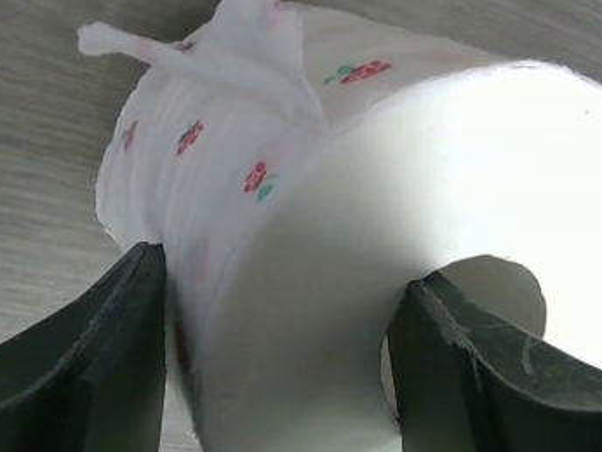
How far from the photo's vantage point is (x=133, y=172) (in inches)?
6.84

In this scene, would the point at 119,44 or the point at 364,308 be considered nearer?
the point at 364,308

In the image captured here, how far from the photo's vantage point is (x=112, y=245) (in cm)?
23.7

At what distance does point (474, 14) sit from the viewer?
26.8cm

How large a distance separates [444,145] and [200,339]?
0.050 meters

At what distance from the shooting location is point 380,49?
0.123m

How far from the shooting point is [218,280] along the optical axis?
0.109 meters

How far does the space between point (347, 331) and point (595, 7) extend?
0.780 feet

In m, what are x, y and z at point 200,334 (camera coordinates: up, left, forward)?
(-0.017, 0.016, 0.112)

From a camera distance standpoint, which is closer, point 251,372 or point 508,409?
point 508,409

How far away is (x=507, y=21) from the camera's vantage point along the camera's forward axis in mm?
274

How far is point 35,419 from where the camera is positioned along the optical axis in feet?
0.215

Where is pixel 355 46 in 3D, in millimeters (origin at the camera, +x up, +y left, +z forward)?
(34, -10, 128)

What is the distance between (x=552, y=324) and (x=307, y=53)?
0.072 metres

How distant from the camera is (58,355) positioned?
0.284 feet

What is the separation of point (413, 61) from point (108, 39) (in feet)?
0.441

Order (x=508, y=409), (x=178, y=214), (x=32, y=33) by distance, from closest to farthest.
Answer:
(x=508, y=409) → (x=178, y=214) → (x=32, y=33)

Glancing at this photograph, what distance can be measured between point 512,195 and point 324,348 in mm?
42

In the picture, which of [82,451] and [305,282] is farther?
[305,282]

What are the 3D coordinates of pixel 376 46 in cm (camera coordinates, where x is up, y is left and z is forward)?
(3.3, -1.4, 12.5)

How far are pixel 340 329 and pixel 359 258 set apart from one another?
0.043 ft

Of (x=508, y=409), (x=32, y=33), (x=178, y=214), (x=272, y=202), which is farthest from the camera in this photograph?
(x=32, y=33)

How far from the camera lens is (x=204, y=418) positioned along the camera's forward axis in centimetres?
11.6
